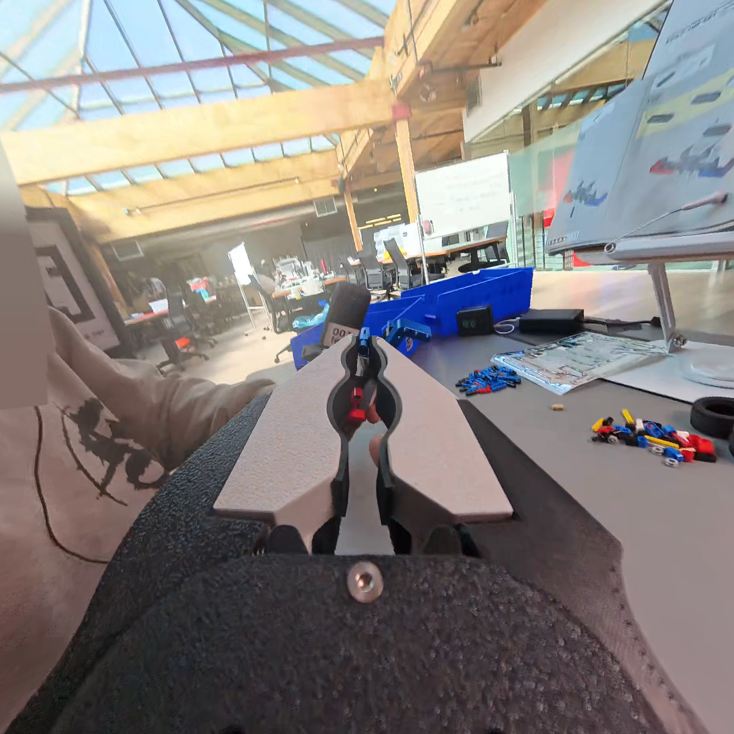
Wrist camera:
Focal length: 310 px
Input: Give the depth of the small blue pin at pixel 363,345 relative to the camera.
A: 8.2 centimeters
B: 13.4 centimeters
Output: B
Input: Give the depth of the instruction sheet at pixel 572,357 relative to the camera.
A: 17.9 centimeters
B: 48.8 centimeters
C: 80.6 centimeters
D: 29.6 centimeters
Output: B
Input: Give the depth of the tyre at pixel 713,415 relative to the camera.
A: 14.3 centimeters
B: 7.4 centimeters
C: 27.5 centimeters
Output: C
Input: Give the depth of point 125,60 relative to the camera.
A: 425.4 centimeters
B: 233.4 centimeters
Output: A
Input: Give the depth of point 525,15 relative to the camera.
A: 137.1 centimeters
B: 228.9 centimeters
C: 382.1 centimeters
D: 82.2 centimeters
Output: C
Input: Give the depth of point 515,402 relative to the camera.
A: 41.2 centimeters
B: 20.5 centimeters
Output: A
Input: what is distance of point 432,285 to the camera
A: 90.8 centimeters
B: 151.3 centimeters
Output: A
